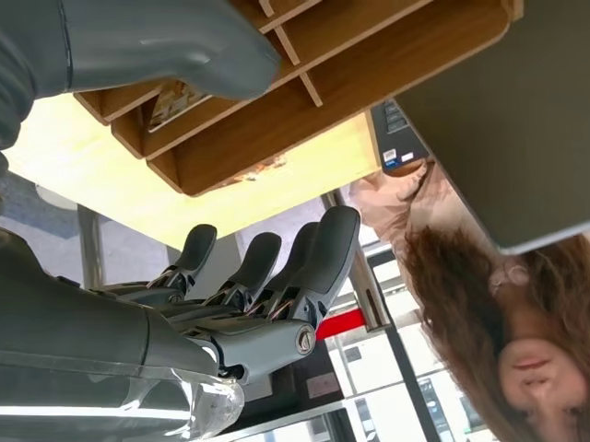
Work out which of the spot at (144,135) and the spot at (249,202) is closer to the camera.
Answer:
spot at (144,135)
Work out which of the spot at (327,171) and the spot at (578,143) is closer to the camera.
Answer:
spot at (578,143)
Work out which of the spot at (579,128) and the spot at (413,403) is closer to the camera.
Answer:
spot at (579,128)
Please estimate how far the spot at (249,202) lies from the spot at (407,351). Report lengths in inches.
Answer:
113.1
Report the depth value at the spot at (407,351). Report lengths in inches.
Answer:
120.8
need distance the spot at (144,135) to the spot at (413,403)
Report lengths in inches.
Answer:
124.1
